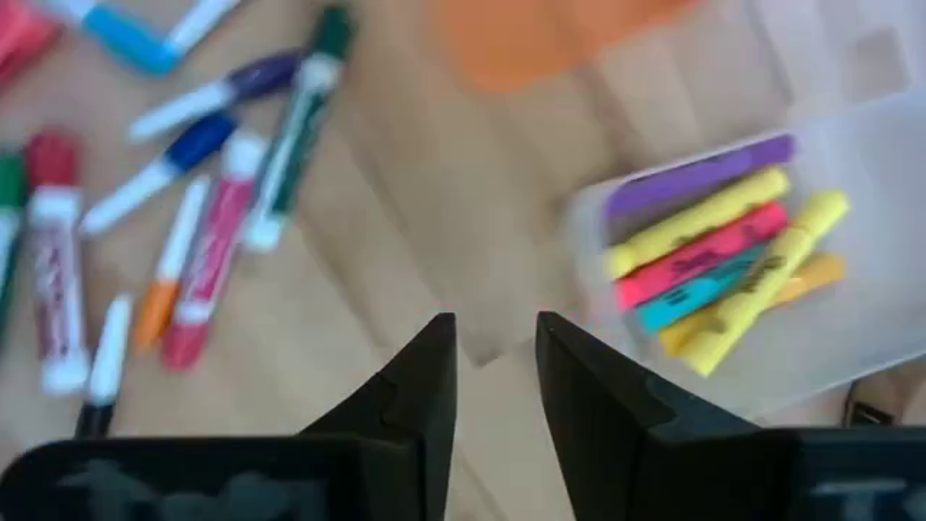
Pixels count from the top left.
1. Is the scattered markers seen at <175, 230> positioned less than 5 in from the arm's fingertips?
nope
